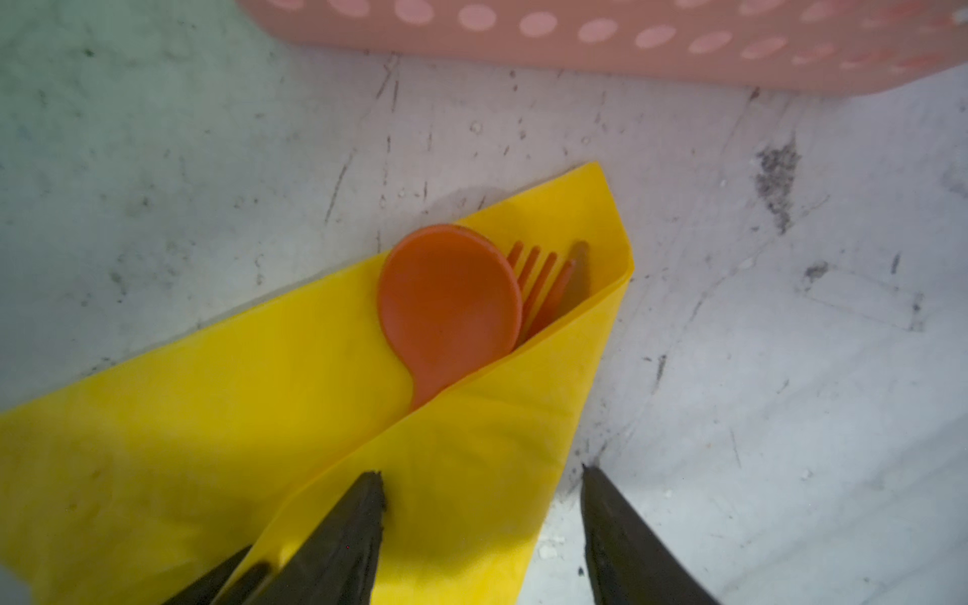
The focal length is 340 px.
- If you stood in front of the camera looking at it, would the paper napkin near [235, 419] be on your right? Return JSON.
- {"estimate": "yes"}
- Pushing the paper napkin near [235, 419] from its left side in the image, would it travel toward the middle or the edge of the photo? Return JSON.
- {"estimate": "the middle"}
